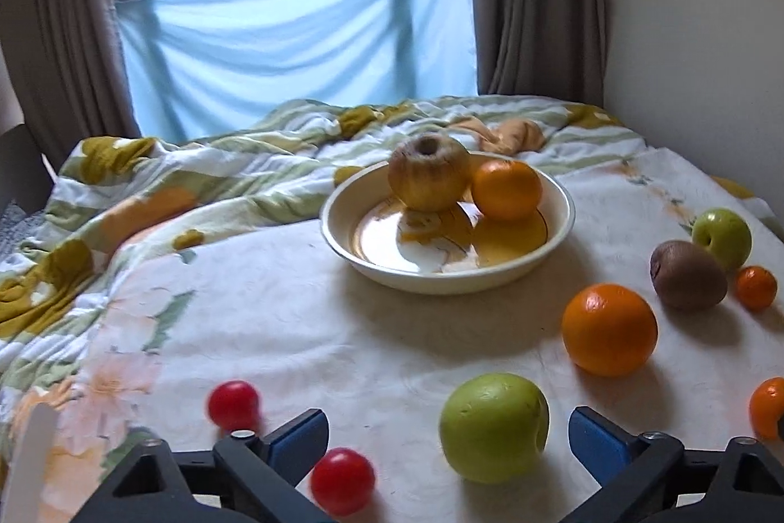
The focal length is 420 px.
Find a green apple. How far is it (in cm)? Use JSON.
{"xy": [494, 422], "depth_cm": 16.8}
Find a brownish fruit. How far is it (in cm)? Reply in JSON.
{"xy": [688, 277], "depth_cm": 25.2}
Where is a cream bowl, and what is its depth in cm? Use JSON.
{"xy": [366, 188], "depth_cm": 36.3}
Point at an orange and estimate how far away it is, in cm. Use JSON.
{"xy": [610, 328], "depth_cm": 21.4}
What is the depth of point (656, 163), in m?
0.44
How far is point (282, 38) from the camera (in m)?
1.14
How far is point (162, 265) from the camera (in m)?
0.34
